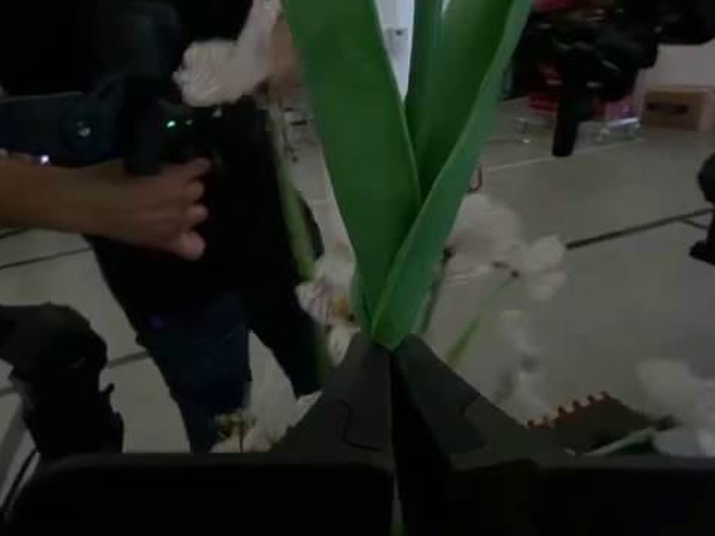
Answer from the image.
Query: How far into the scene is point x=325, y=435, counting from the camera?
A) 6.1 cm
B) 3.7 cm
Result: A) 6.1 cm
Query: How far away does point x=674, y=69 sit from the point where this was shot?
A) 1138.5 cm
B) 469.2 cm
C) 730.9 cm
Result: B) 469.2 cm
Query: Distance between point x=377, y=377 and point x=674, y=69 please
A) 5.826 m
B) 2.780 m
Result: A) 5.826 m
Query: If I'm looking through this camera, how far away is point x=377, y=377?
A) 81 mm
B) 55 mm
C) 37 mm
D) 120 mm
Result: A) 81 mm
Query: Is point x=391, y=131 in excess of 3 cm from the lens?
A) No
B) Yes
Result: B) Yes
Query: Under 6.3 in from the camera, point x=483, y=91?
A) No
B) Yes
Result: B) Yes
